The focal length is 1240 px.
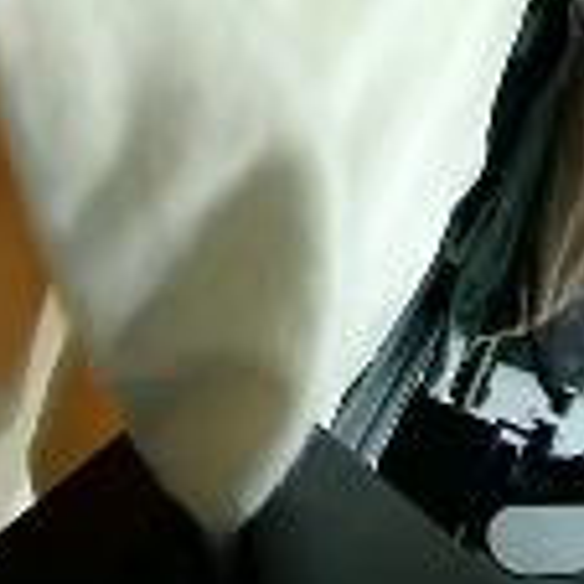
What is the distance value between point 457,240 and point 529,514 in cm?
22.9

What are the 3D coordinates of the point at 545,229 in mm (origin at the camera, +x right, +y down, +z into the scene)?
(192, -48, 956)

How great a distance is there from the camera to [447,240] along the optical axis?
0.981 meters

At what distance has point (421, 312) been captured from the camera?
980 mm

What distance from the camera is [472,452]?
88.9 centimetres

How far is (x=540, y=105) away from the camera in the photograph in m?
0.926

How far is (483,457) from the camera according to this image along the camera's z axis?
34.89 inches

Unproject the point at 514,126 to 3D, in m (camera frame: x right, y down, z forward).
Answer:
(0.169, -0.126, 0.951)

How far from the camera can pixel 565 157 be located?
2.998ft

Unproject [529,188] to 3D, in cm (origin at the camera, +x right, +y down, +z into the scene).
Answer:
(18.1, -7.9, 95.8)

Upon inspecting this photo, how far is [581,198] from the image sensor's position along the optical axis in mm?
933

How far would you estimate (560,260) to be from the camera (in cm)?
97.9

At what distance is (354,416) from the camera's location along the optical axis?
0.844 m
